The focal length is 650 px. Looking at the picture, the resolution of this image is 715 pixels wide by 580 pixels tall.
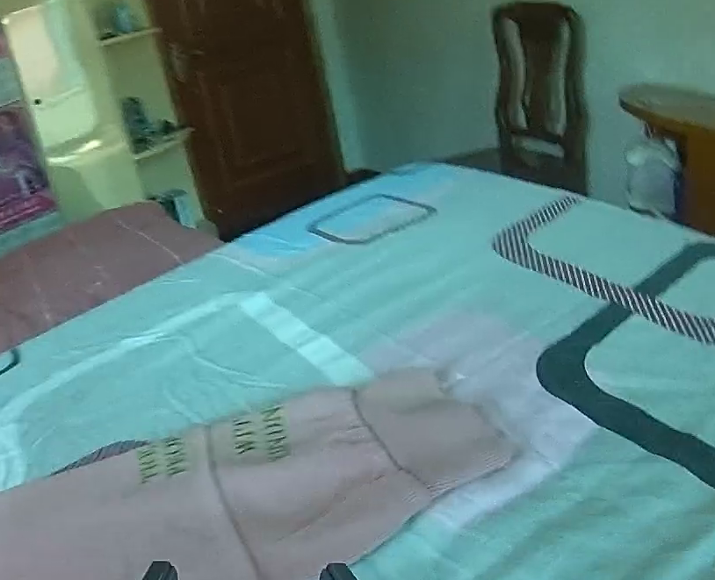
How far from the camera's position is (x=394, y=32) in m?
2.873

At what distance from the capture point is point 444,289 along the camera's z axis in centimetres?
50.4

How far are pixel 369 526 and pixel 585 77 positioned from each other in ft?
6.909

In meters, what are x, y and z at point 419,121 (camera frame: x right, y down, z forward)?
(0.302, -0.791, 2.994)

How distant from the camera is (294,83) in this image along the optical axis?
10.626 ft

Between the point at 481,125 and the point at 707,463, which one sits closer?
the point at 707,463

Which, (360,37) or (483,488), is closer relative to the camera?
(483,488)

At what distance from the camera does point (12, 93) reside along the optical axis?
2.111 metres

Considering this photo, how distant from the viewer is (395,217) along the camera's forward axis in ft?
2.138

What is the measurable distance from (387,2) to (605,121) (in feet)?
4.110

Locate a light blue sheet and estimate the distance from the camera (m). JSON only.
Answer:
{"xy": [643, 518], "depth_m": 0.278}

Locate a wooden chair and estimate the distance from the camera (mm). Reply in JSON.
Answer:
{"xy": [538, 88], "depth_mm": 2192}

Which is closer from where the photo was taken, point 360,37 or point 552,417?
point 552,417

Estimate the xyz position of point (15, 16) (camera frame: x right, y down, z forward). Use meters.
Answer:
(-1.177, -1.074, 2.031)

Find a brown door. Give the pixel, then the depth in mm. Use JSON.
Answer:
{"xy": [240, 34], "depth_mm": 3007}

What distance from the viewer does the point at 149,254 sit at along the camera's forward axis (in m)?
1.425

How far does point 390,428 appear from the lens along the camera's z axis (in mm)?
365

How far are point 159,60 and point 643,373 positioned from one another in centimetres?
282.2

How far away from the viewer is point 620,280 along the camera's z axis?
0.477 m

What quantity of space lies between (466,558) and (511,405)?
0.114 meters
